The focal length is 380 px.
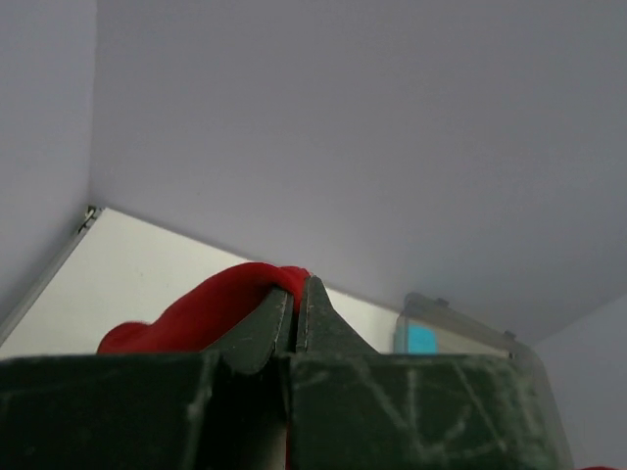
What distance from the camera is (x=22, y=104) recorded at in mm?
463

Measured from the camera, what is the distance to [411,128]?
25.44 inches

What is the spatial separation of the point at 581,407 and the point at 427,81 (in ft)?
2.731

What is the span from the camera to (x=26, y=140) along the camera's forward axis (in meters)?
0.503

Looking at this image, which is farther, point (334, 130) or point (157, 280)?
point (157, 280)

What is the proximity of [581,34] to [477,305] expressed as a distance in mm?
626

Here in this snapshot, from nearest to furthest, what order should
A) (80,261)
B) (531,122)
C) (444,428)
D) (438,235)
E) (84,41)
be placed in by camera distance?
(444,428)
(84,41)
(531,122)
(80,261)
(438,235)

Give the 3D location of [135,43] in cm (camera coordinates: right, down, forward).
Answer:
(-27.8, -30.3, 58.3)

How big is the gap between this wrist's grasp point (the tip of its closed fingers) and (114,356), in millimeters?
116

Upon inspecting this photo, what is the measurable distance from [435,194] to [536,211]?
20.4 cm

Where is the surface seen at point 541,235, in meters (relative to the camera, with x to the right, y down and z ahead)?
(0.466, -0.010, 0.787)

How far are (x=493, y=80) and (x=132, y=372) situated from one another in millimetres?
666

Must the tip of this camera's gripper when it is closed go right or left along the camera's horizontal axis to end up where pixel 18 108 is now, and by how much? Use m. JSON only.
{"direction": "left", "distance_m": 0.353}

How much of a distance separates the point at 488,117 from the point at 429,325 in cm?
54.0

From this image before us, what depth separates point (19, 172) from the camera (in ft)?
1.685

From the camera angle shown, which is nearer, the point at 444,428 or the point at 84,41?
the point at 444,428

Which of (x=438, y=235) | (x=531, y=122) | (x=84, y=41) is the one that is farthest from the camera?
(x=438, y=235)

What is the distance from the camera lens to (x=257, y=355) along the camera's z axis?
7.3cm

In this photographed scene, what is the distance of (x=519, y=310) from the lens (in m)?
0.961

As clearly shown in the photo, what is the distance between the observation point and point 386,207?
0.767 m

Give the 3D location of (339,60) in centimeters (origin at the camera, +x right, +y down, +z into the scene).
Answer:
(3.5, -27.3, 57.8)

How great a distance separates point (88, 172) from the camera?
29.81 inches

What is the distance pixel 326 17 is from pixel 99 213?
595mm

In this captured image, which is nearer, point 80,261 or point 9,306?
point 9,306

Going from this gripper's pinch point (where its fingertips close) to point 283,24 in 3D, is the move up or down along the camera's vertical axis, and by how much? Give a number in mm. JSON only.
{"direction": "up", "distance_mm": 328}

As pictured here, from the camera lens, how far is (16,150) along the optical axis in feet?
1.594

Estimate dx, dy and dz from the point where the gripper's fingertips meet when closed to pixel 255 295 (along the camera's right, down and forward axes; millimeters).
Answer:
(-17, 4, -8)
